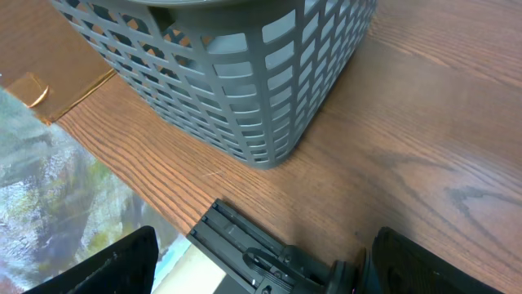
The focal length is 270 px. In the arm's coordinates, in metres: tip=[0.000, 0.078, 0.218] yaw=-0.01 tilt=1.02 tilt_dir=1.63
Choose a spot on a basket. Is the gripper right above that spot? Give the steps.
Basket: at (191, 39)
Spot straight below the gripper: (284, 289)
Error right in the picture ≈ -0.043 m
Error up in the picture ≈ 0.118 m
Picture right, in the arm's axes = (cos(yaw), sin(yaw)) = (cos(-0.01), sin(-0.01)) = (1.000, -0.010)
Picture up, in the arm's axes = (-sin(yaw), cos(yaw)) = (0.010, 1.000)
Move = error right × picture right + error up × picture up = -0.043 × (1.000, -0.010) + 0.118 × (0.010, 1.000) = (-0.042, 0.118) m
New position = tip + move = (0.000, 0.078) + (-0.042, 0.118) = (-0.042, 0.196) m
Length of the move = √((-0.042)² + 0.118²) = 0.125 m
Lined up (within 0.02 m)? 0.125 ≥ 0.02, so no
